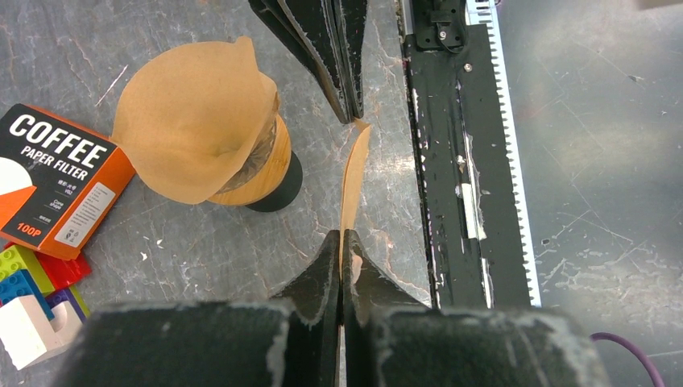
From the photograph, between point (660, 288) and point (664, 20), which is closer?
point (660, 288)

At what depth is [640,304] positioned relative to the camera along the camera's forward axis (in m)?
0.427

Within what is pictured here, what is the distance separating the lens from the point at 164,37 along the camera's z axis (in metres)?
0.469

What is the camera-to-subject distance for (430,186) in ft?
1.463

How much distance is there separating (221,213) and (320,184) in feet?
0.430

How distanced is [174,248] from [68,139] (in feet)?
0.557

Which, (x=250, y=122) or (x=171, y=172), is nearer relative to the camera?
(x=171, y=172)

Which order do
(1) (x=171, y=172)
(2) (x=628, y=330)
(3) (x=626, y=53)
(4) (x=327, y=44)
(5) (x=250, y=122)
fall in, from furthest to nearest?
(3) (x=626, y=53), (2) (x=628, y=330), (5) (x=250, y=122), (1) (x=171, y=172), (4) (x=327, y=44)

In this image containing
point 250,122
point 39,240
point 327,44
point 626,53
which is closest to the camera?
point 327,44

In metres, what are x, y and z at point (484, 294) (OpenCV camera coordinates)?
(0.169, 0.123, 0.427)

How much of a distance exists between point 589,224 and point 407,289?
0.247 metres

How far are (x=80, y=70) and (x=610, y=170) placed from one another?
0.712 metres

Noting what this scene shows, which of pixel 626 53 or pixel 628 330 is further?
pixel 626 53

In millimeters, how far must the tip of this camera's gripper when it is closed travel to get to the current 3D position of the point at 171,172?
152

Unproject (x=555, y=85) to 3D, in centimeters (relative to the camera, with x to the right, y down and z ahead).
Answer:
(28.0, -14.7, 46.4)

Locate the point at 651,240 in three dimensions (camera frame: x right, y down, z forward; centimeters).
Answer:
(38.6, 5.8, 43.7)

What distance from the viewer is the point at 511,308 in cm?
42.4

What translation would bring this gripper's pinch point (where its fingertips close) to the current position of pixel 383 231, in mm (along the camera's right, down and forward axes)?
(48, 28, 289)

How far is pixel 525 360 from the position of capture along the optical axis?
30mm

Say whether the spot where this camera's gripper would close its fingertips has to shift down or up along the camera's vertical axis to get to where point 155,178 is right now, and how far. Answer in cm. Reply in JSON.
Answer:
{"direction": "up", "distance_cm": 2.9}

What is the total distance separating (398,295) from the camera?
8.2cm

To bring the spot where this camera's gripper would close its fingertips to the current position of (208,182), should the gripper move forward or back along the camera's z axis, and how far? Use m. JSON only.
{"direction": "forward", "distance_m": 0.072}

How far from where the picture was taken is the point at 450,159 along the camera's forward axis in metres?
0.450

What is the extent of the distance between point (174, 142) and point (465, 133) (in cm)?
34.5

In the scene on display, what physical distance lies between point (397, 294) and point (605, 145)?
1.646 feet

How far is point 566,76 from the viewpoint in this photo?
0.465m

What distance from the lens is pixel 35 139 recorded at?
0.386 m
